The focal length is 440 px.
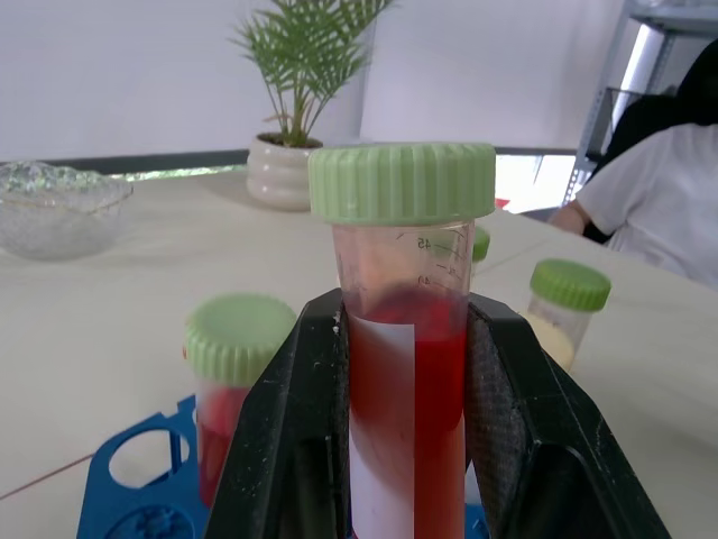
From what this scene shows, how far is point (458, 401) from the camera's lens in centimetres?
8.2

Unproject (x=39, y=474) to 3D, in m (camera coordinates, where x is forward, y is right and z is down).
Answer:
(0.204, -0.149, 0.095)

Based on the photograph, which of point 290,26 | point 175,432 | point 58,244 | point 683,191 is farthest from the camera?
point 683,191

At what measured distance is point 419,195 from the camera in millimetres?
69

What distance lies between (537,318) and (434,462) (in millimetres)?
157

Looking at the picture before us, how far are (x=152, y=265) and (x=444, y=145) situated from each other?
1.279 ft

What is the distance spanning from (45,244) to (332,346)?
0.404m

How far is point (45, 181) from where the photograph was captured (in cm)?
41.4

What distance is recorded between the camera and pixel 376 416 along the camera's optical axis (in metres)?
0.082

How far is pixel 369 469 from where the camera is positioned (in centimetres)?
8.6

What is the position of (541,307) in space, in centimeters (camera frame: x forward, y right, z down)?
(21.7, 9.0, 1.8)

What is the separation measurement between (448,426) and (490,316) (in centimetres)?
2.2

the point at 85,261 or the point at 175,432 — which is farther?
the point at 85,261

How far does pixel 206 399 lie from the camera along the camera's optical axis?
134 millimetres

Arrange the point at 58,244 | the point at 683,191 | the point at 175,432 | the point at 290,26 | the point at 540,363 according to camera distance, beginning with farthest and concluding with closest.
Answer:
1. the point at 683,191
2. the point at 290,26
3. the point at 58,244
4. the point at 175,432
5. the point at 540,363

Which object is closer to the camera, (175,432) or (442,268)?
(442,268)

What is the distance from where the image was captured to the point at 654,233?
2.907 ft

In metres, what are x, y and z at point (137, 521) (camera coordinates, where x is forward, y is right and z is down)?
(0.148, -0.075, 0.085)

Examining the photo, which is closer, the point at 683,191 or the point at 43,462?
the point at 43,462

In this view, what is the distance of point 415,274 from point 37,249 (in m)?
0.404

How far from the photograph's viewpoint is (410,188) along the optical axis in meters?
0.069

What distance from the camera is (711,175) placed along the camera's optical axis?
0.826 m

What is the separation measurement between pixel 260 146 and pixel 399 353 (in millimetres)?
496
